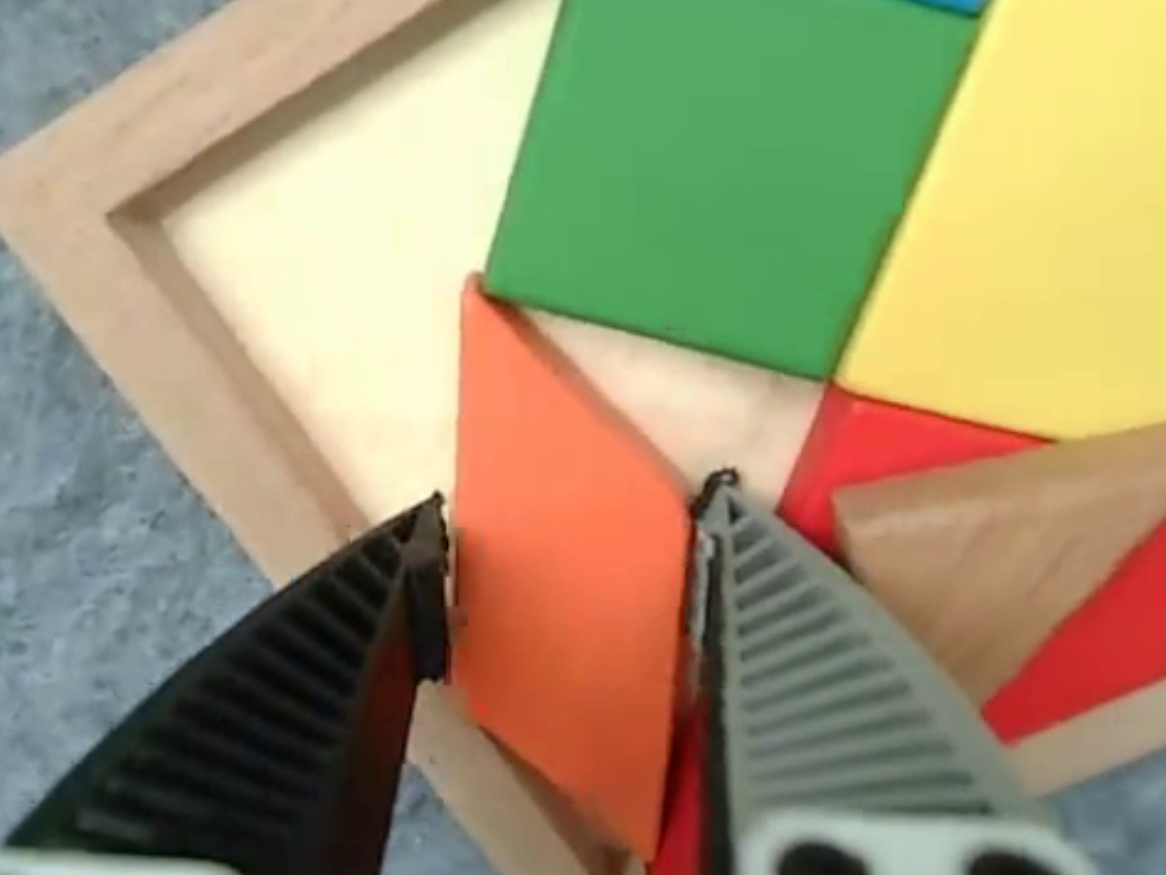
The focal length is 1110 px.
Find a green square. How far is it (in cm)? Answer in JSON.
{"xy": [743, 146], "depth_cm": 9.9}
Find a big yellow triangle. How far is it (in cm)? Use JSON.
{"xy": [1122, 171], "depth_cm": 10.0}
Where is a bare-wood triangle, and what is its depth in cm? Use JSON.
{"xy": [1014, 533], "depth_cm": 10.7}
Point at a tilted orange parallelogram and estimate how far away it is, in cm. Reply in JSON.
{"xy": [573, 491], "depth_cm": 11.8}
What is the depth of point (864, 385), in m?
0.108
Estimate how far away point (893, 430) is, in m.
0.110
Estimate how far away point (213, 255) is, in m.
0.114
